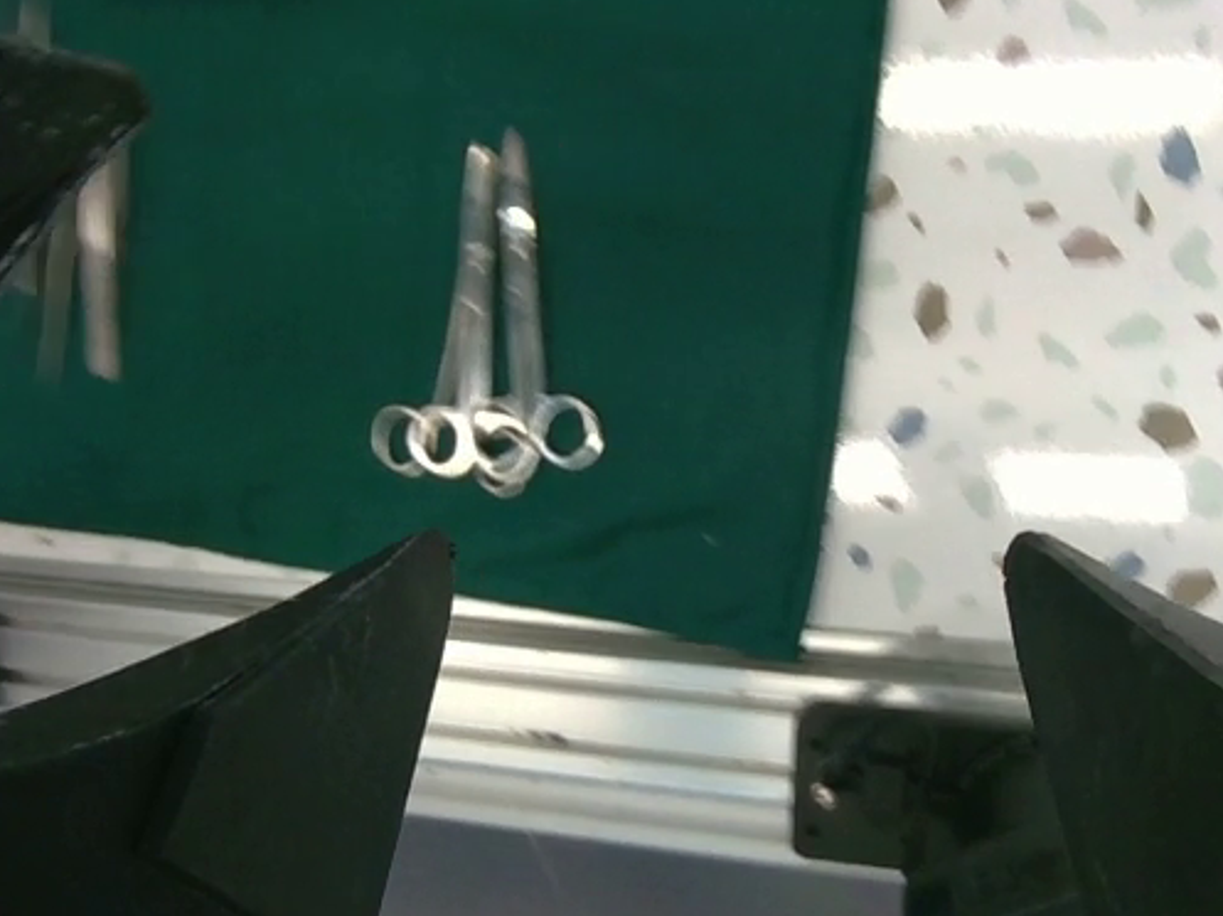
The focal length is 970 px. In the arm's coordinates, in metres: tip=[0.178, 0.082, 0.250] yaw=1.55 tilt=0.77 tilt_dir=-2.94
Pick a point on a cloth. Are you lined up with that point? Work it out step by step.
Cloth: at (340, 6)
Going straight down, the gripper lands at: (857, 404)
Error right in the picture ≈ -0.210 m
Error up in the picture ≈ 0.160 m
Picture right, in the arm's axes = (cos(yaw), sin(yaw)) = (cos(1.55), sin(1.55)) = (0.021, 1.000)
Picture up, in the arm's axes = (-sin(yaw), cos(yaw)) = (-1.000, 0.021)
Move = error right × picture right + error up × picture up = -0.210 × (0.021, 1.000) + 0.160 × (-1.000, 0.021) = (-0.164, -0.207) m
New position = tip + move = (0.178, 0.082) + (-0.164, -0.207) = (0.014, -0.125) m
Length of the move = √((-0.164)² + (-0.207)²) = 0.264 m
Lined up (within 0.02 m)? 0.264 ≥ 0.02, so no
